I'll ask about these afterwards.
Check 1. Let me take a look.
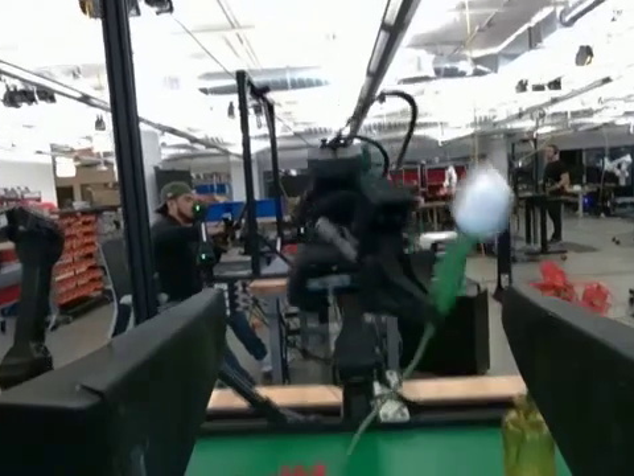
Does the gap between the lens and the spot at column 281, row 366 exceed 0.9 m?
yes

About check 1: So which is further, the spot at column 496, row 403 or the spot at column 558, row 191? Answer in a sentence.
The spot at column 558, row 191 is deeper.

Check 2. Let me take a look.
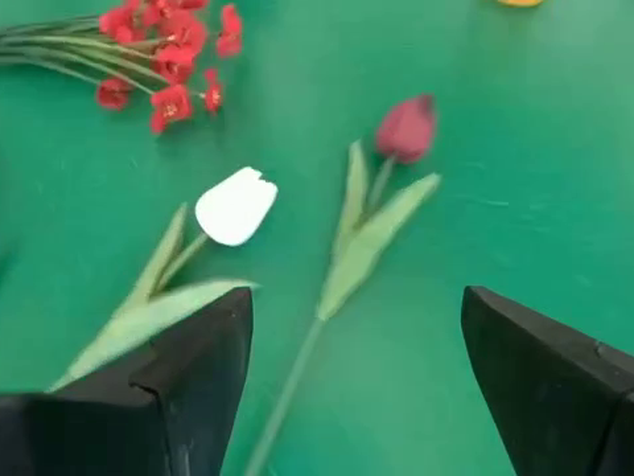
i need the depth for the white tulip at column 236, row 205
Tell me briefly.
0.25 m, roughly.

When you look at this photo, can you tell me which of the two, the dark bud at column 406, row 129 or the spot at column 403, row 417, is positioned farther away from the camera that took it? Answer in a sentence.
I think the dark bud at column 406, row 129.

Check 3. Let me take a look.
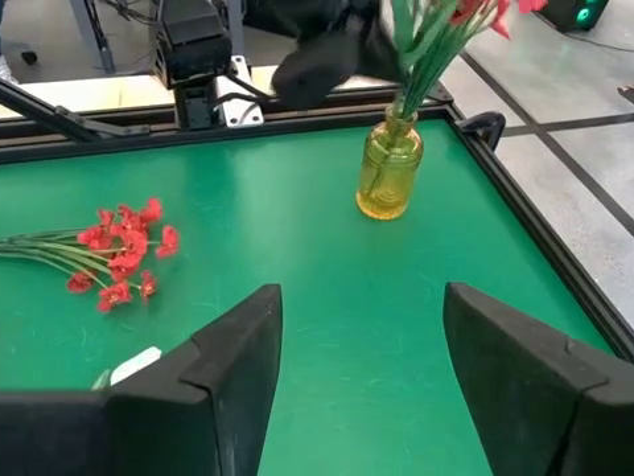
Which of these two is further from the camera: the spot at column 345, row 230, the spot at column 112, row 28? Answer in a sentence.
It's the spot at column 112, row 28.

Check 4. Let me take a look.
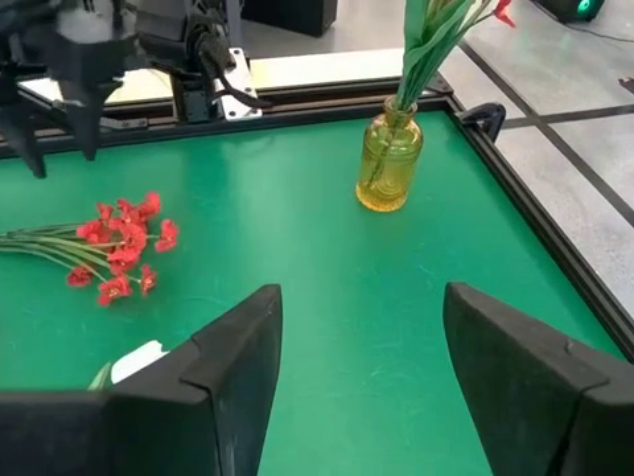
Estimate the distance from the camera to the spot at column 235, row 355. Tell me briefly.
Roughly 0.07 m from the viewpoint.

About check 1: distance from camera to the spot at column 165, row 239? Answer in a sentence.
It's about 2.39 m away.

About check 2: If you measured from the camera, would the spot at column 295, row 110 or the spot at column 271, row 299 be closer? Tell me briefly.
The spot at column 271, row 299, it seems.

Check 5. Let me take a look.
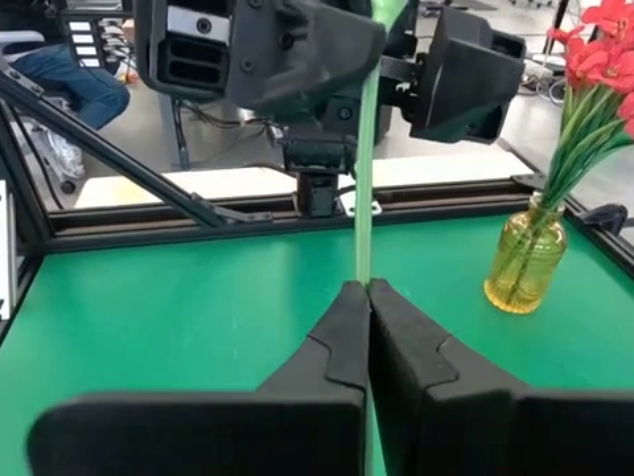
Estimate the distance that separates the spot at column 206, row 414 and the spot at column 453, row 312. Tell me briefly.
Around 0.49 m.

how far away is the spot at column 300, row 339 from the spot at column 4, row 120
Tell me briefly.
roughly 0.39 m

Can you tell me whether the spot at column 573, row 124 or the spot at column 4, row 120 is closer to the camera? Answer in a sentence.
It looks like the spot at column 573, row 124 is nearer.

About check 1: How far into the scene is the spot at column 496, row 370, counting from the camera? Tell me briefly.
Roughly 2.71 m from the viewpoint.

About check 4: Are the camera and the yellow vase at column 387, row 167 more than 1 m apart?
no

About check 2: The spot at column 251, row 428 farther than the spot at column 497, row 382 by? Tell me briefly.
Roughly 0.13 m.

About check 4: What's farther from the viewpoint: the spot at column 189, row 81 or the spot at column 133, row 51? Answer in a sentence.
The spot at column 189, row 81 lies farther out.

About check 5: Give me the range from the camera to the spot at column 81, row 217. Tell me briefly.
Looks like 0.58 m.

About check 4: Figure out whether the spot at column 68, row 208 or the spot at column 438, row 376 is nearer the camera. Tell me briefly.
Should be the spot at column 438, row 376.

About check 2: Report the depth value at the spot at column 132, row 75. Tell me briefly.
Roughly 0.29 m from the viewpoint.

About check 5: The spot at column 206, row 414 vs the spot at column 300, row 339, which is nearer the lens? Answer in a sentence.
The spot at column 206, row 414 is closer to the camera.

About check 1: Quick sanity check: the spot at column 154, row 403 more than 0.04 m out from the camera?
yes

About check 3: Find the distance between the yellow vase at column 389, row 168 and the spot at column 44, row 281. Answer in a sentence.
I get 0.38 m.

